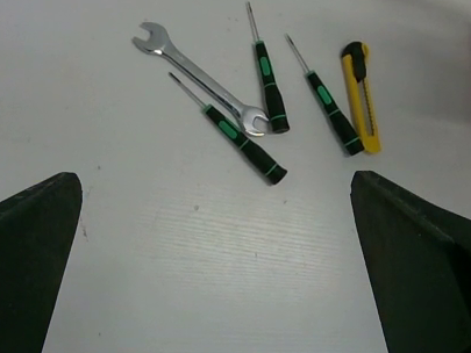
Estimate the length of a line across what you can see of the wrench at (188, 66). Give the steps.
Actual size: about 12.8 cm
Edges: (150, 37), (256, 119)
Apparent size = sqrt((256 - 150)^2 + (119 - 37)^2) = 134 px
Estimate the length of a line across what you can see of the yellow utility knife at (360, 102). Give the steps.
Actual size: about 12.2 cm
Edges: (353, 42), (367, 152)
Apparent size = sqrt((367 - 353)^2 + (152 - 42)^2) = 111 px
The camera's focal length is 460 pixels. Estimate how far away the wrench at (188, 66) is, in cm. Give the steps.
Distance from the camera = focal length * actual size / apparent size = 460 * 12.8 / 134 = 43.9 cm
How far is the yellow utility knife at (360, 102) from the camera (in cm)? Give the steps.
Distance from the camera = focal length * actual size / apparent size = 460 * 12.2 / 111 = 50.6 cm
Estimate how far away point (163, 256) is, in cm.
38.2
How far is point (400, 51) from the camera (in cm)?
52.3
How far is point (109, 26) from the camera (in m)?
0.424
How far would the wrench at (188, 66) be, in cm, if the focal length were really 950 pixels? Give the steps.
Distance from the camera = focal length * actual size / apparent size = 950 * 12.8 / 134 = 90.7 cm
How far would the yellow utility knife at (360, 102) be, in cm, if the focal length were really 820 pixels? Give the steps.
Distance from the camera = focal length * actual size / apparent size = 820 * 12.2 / 111 = 90.1 cm
